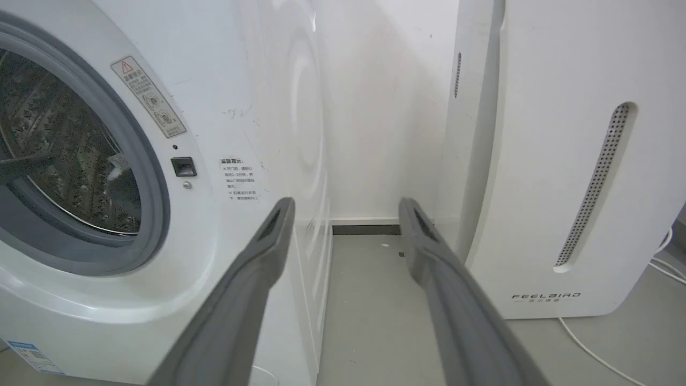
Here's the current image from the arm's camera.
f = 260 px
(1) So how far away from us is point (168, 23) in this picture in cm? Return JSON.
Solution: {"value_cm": 20.6}
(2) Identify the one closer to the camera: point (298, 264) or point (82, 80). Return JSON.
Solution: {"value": "point (82, 80)"}
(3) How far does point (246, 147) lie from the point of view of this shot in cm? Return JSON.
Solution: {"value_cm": 25.0}
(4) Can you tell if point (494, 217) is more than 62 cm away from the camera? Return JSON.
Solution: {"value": false}
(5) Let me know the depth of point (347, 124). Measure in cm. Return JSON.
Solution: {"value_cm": 76.2}
